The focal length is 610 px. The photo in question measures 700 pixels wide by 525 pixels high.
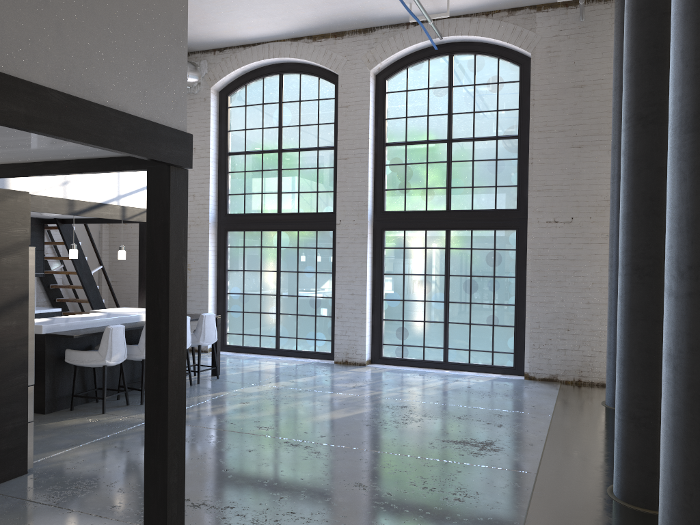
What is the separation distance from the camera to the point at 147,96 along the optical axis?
3104 millimetres

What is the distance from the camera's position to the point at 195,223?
11.0 meters

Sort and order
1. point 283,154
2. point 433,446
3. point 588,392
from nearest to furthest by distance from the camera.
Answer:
point 433,446
point 588,392
point 283,154

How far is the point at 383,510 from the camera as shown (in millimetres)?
4124

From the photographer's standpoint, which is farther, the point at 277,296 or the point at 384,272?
the point at 277,296

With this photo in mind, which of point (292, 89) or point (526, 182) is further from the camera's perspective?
point (292, 89)

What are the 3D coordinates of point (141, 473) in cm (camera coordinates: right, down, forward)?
(-164, 158, 476)

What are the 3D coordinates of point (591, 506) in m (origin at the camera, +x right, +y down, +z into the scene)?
(1.69, 1.64, 4.25)

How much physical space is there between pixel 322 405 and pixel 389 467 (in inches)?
86.8

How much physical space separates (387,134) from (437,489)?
6657 millimetres

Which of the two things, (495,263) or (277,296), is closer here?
(495,263)

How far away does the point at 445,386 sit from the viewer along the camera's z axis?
27.1ft

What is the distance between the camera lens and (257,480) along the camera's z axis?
463cm

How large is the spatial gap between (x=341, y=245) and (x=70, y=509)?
6427 mm

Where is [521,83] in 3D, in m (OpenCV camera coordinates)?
(2.57, -2.81, 9.07)

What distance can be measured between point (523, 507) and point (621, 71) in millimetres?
5298

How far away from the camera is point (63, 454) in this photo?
5171mm

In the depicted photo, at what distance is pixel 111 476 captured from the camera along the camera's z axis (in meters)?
4.69

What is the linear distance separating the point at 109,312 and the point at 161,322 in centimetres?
527

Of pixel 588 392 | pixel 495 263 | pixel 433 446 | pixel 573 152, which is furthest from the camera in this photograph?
pixel 495 263

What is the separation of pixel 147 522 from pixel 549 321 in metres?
6.72

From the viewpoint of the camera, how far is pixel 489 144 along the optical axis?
9.33 meters

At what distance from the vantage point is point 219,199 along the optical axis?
436 inches
